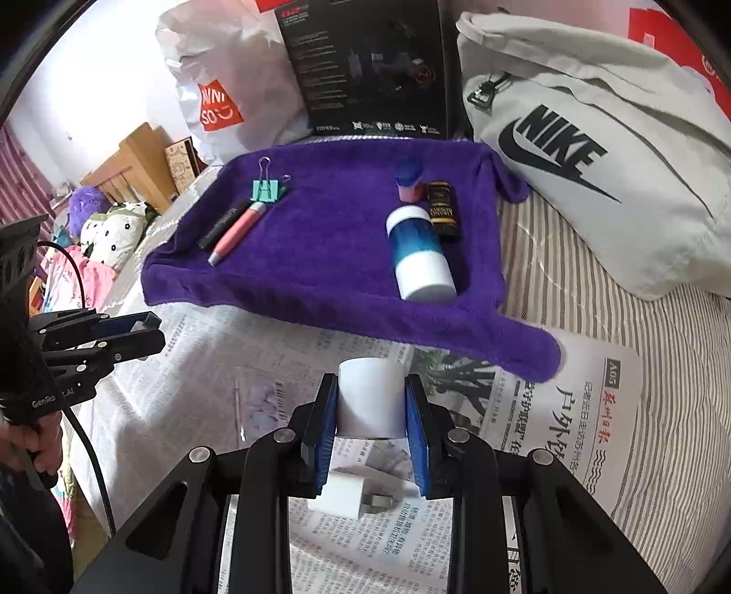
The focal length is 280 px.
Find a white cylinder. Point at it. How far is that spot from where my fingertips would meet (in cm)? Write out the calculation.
Where the fingertips would meet: pixel (374, 388), depth ≈ 12.9 cm
White cylinder: pixel (371, 399), depth ≈ 10.2 cm
Forward = object depth − fingertip depth = 10.2 − 12.9 = -2.7 cm
Right of the fingertips ≈ -0.1 cm
Down from the fingertips ≈ -0.4 cm
Total distance = √(forward² + right² + down²) = √((-2.7)² + (-0.1)² + (-0.4)²) = 2.7 cm
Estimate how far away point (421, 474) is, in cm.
7.2
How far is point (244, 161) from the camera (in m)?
0.322
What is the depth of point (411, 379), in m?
0.110
